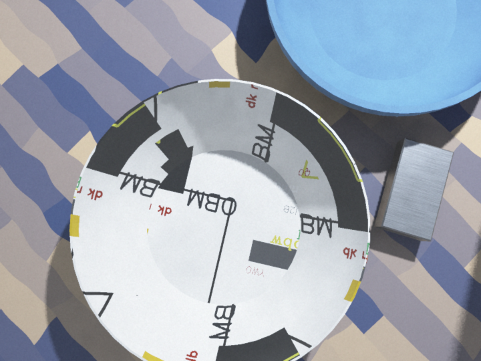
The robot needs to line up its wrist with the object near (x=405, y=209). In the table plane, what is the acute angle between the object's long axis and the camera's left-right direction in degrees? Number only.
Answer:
73
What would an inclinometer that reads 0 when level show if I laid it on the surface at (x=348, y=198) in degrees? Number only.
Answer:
59
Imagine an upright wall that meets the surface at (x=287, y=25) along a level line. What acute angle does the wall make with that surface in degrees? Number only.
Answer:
47
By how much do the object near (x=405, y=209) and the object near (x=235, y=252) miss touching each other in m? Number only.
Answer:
0.028
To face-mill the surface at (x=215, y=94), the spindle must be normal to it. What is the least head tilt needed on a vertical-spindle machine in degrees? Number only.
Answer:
60
